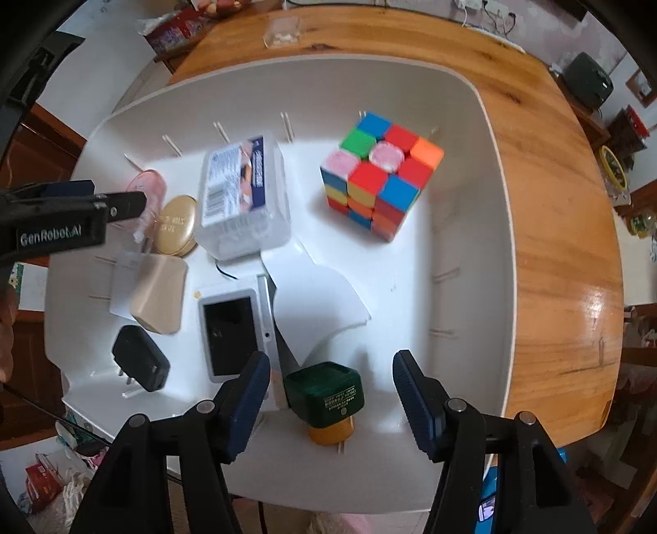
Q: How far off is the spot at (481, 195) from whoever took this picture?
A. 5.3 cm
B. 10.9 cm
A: B
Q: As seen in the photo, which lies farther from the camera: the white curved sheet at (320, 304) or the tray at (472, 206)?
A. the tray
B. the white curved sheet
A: B
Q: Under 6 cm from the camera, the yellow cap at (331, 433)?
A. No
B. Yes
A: A
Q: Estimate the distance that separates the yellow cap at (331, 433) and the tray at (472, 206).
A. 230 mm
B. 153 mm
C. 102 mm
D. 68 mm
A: B
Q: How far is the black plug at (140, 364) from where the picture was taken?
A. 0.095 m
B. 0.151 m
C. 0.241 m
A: B
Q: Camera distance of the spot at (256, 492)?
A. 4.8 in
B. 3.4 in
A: B
